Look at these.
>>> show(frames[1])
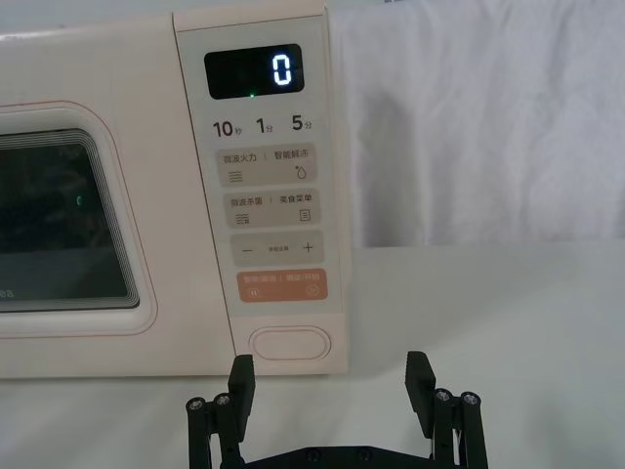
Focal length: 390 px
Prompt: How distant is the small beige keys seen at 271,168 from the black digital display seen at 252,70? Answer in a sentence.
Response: Taking depth into account, the black digital display seen at 252,70 and the small beige keys seen at 271,168 are 53 millimetres apart.

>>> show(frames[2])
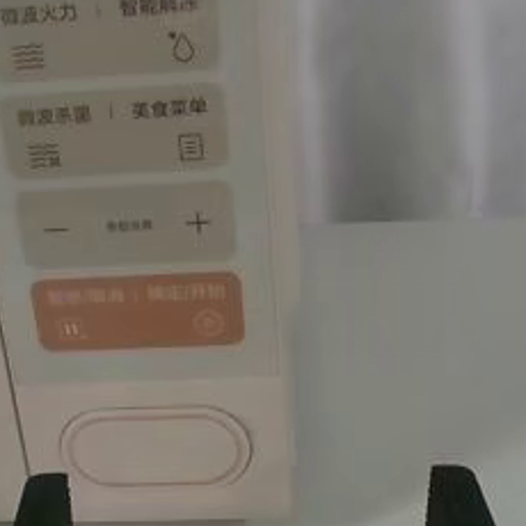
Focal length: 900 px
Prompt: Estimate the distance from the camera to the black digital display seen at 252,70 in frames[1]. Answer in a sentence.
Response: The estimated depth of the black digital display seen at 252,70 in frames[1] from the camera is 205 millimetres.

